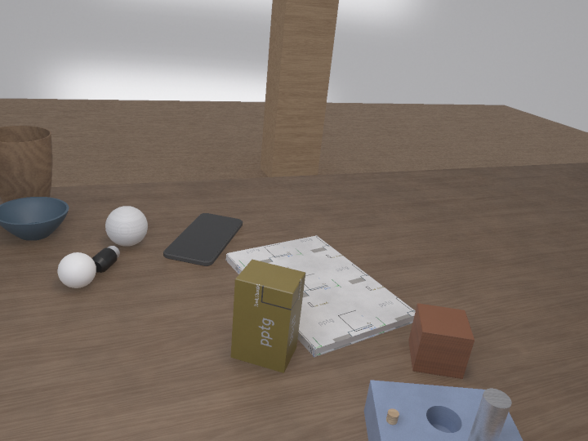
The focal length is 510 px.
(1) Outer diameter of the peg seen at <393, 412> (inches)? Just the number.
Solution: 0.4
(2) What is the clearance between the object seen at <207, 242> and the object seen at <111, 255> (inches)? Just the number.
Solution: 2.3
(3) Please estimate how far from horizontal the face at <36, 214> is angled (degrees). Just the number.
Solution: 51
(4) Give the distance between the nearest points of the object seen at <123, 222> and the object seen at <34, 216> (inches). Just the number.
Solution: 2.3
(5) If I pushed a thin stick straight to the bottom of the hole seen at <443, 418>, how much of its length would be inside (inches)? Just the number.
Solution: 0.8
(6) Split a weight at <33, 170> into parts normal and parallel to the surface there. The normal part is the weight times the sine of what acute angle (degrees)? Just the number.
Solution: 5
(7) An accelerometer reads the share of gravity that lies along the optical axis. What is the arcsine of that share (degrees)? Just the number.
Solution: 25
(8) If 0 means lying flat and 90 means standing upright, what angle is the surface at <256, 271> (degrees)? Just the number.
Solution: 0
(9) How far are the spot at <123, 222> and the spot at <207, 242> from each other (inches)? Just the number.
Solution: 4.7
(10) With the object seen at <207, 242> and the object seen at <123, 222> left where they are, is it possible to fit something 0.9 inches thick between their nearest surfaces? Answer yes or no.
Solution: yes
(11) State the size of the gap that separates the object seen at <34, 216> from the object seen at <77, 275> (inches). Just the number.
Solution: 3.7
